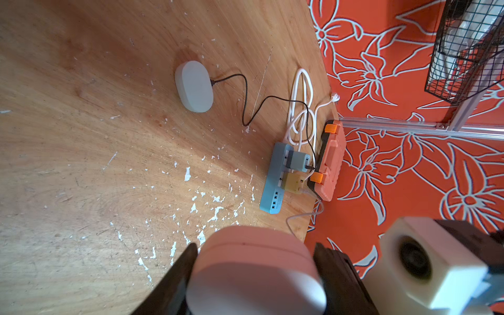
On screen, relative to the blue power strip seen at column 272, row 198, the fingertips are lower.
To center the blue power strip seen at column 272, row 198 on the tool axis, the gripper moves 4.0 centimetres right and 18.3 centimetres down.
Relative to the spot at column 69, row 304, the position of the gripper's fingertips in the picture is higher.
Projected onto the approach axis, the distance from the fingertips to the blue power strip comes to 25.5 centimetres.
